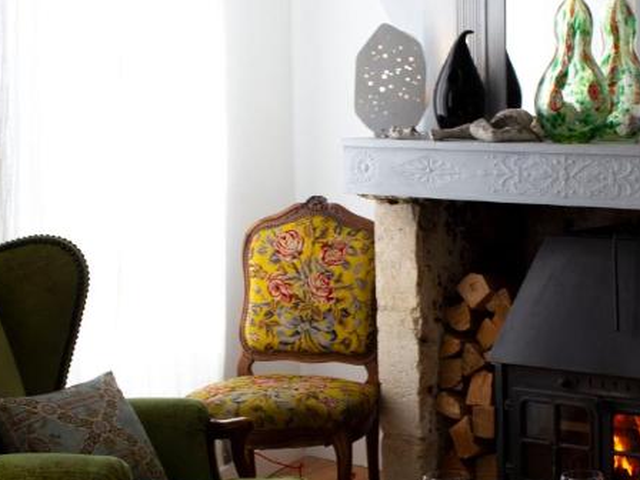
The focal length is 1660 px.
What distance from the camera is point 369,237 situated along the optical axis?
5.28 meters

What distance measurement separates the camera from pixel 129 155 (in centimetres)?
524

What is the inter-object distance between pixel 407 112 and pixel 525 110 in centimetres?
41

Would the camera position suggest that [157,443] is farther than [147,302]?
No

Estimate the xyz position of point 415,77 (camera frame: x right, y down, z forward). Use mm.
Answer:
(291, -498, 5103)

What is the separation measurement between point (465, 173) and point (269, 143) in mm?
1252

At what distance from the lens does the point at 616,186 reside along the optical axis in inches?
179

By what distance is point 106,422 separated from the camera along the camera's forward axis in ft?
13.1

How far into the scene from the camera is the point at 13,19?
4.71 meters

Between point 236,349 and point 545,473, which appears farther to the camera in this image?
point 236,349

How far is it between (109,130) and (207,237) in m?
0.67

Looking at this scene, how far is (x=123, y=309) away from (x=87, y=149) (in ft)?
1.77

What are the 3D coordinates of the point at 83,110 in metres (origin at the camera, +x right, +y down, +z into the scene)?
(-0.70, -0.38, 5.01)

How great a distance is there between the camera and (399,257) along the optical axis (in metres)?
5.16

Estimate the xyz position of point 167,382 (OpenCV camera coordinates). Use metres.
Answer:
(-0.49, 0.46, 5.45)

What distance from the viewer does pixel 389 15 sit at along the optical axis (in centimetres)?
550

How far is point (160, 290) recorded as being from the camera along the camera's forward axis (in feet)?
17.8

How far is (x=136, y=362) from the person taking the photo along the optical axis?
17.4 feet

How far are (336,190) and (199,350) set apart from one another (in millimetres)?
782

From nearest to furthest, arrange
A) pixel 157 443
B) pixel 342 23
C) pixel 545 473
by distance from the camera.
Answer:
pixel 157 443, pixel 545 473, pixel 342 23

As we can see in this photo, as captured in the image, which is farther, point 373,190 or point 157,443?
point 373,190

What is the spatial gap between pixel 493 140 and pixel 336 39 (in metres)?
1.23

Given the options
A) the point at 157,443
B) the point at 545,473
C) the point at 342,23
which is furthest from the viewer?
the point at 342,23
